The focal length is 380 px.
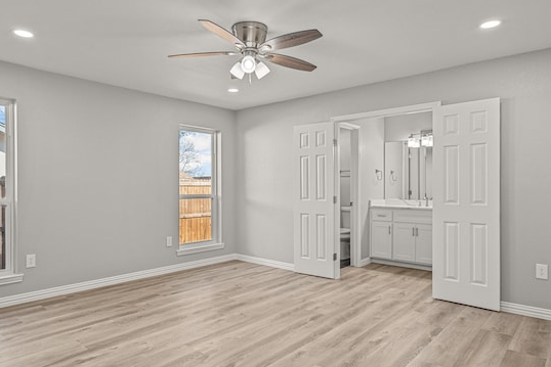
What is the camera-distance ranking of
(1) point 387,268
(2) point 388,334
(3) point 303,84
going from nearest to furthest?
(2) point 388,334
(3) point 303,84
(1) point 387,268

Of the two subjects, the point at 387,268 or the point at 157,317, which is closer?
the point at 157,317

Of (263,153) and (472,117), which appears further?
(263,153)

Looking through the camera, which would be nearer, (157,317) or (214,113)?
(157,317)

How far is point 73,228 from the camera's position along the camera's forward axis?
4201 mm

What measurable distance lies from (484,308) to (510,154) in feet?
4.98

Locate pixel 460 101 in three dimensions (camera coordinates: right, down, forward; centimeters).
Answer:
(193, -86, 405)

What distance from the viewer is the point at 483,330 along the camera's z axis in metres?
3.21

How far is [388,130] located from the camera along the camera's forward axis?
649 centimetres

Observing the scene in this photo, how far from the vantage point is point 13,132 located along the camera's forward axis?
3.82 metres

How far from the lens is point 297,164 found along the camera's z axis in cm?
531

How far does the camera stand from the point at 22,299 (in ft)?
12.4

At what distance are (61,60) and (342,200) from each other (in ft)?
14.2

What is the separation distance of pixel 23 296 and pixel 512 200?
197 inches

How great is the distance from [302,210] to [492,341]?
2.77m

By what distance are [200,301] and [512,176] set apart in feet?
11.0

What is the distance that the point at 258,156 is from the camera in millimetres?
5926

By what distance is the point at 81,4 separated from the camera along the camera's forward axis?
259 centimetres

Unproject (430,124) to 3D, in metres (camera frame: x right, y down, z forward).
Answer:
(2.42, -0.93, 6.04)

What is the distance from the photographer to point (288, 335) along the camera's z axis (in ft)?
10.00

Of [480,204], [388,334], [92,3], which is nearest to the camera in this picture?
[92,3]

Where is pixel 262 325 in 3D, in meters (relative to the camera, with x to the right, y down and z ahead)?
(-0.11, 1.24, 3.26)

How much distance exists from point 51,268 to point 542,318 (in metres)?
4.92
